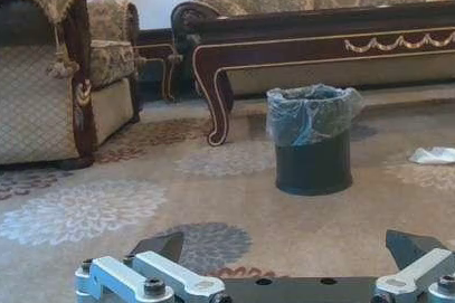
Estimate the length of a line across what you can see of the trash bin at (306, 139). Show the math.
True size ~ 20.7 cm
Opposite edges: (274, 139), (349, 139)
Size in the image = 349 - 274 = 75 px
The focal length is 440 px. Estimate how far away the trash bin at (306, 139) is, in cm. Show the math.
Depth = focal length * true size / size in the image = 440 * 20.7 / 75 = 121.4 cm
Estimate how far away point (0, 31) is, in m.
1.38
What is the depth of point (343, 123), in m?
1.18
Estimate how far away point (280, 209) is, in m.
1.14
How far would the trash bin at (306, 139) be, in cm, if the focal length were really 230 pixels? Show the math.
Depth = focal length * true size / size in the image = 230 * 20.7 / 75 = 63.5 cm
